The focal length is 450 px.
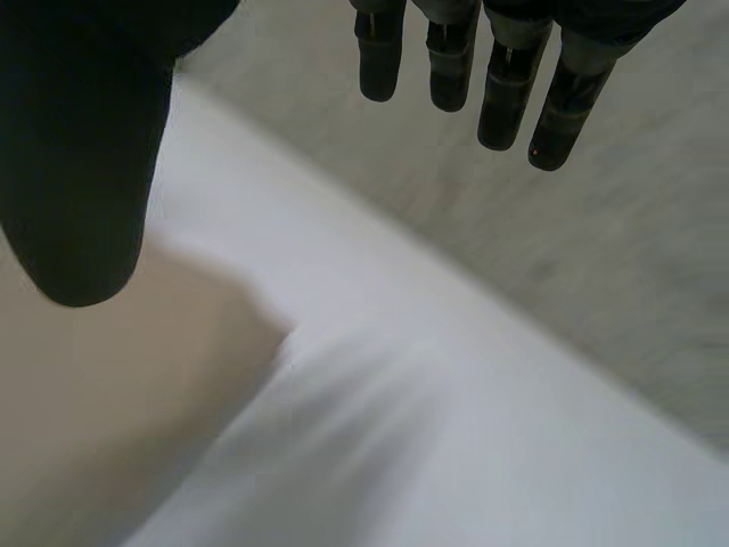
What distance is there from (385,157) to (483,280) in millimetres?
242

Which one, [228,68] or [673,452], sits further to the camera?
[228,68]

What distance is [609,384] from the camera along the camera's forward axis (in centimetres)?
58.8

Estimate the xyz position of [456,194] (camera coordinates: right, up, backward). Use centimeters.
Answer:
(14.0, 11.0, -65.8)

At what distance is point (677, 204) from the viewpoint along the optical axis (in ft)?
1.737

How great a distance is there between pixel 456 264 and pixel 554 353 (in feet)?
0.602

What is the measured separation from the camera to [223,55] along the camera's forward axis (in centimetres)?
82.9

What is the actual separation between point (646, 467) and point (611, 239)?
0.877 feet

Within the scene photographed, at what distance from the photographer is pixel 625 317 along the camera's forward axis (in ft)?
1.886

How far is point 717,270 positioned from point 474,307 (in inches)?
11.13

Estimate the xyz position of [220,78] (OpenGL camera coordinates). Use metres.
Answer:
(-0.264, 0.362, -0.842)

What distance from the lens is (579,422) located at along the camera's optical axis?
0.488 metres

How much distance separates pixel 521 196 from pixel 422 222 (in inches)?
5.91

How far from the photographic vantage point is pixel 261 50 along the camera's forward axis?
0.785 metres

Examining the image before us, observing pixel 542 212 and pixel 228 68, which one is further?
pixel 228 68

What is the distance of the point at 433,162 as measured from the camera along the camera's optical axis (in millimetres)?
667

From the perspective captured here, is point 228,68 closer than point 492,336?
No

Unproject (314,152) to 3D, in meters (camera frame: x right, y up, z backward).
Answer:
(-0.077, 0.200, -0.765)

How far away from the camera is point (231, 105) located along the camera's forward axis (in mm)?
839

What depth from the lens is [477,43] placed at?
60.8 centimetres

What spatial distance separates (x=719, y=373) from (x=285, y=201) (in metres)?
0.598
